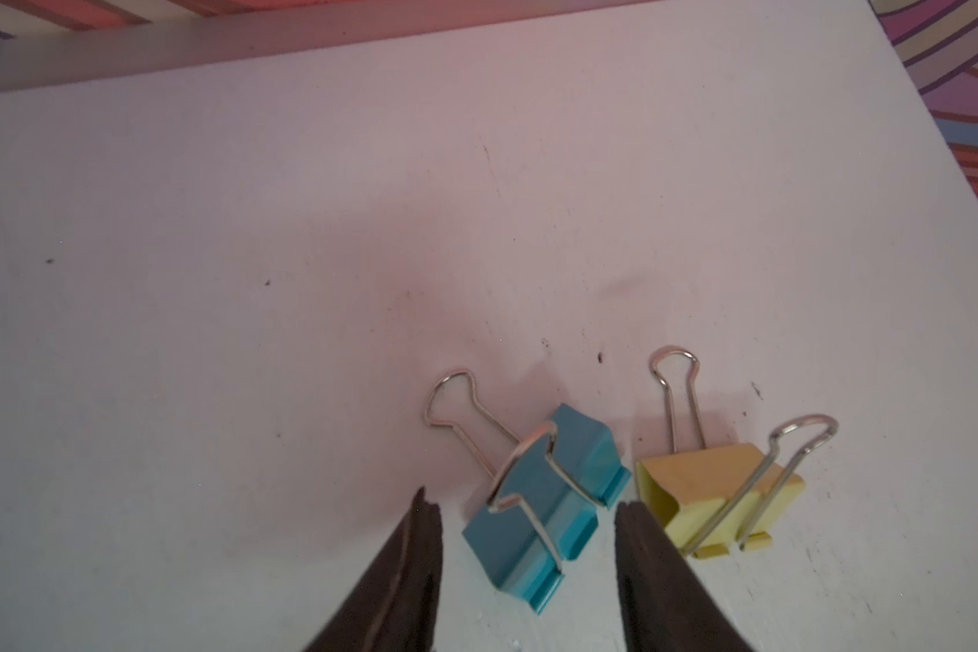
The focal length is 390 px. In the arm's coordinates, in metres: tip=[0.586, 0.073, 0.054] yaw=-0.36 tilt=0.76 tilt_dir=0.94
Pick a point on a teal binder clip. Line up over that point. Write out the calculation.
Teal binder clip: at (541, 517)
Spot straight below the gripper: (525, 511)
Error right in the picture ≈ 0.005 m
Error up in the picture ≈ -0.002 m
Picture right, in the arm's axes = (cos(yaw), sin(yaw)) = (cos(-0.36), sin(-0.36)) = (0.936, -0.352)
Picture up, in the arm's axes = (-sin(yaw), cos(yaw)) = (0.352, 0.936)
Move = error right * picture right + error up * picture up = 0.005 * (0.936, -0.352) + (-0.002) * (0.352, 0.936) = (0.004, -0.004) m
Goal = tip + move = (0.586, 0.073) + (0.004, -0.004) = (0.590, 0.069) m
Distance to move = sqrt(0.004^2 + (-0.004)^2) = 0.006 m
Lined up already (within 0.02 m)? 0.006 < 0.02, so yes
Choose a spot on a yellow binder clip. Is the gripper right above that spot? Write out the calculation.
Yellow binder clip: at (715, 493)
Spot straight below the gripper: (525, 511)
Error right in the picture ≈ 0.060 m
Error up in the picture ≈ 0.002 m
Picture right, in the arm's axes = (cos(yaw), sin(yaw)) = (cos(-0.36), sin(-0.36)) = (0.936, -0.352)
Picture up, in the arm's axes = (-sin(yaw), cos(yaw)) = (0.352, 0.936)
Move = error right * picture right + error up * picture up = 0.060 * (0.936, -0.352) + 0.002 * (0.352, 0.936) = (0.057, -0.019) m
Goal = tip + move = (0.586, 0.073) + (0.057, -0.019) = (0.643, 0.054) m
Distance to move = sqrt(0.057^2 + (-0.019)^2) = 0.060 m
Lined up (within 0.02 m)? 0.060 >= 0.02, so no
